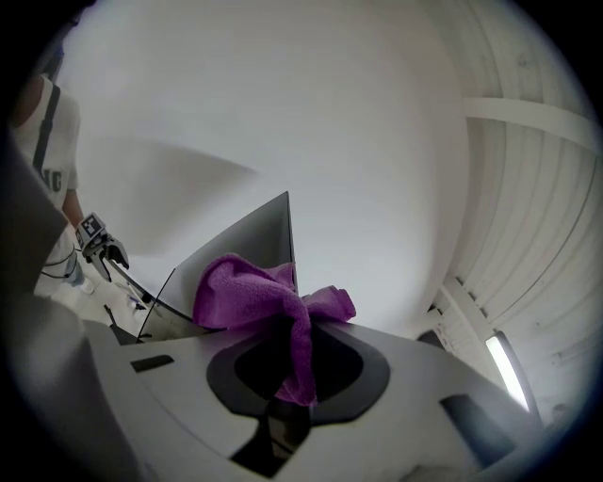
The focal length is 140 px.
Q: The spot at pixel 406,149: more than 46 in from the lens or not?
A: No
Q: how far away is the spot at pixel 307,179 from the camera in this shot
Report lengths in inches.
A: 21.1 in
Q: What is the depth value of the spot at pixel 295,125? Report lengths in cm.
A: 42.0 cm
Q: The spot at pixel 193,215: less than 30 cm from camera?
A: No
